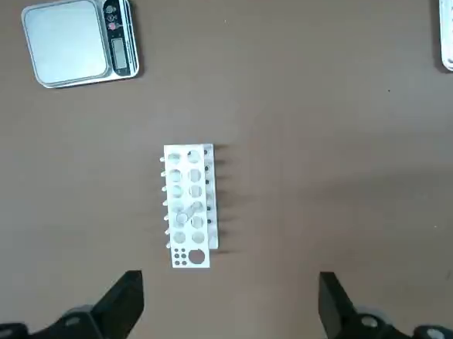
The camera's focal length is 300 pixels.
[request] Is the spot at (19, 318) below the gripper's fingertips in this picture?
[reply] yes
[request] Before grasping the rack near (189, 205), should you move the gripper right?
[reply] no
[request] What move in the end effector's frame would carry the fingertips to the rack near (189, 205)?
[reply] 10.4 centimeters to the left, 4.4 centimeters down, 37.3 centimeters forward
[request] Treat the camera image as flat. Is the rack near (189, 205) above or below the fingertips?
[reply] above
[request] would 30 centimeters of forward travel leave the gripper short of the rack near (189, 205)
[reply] yes
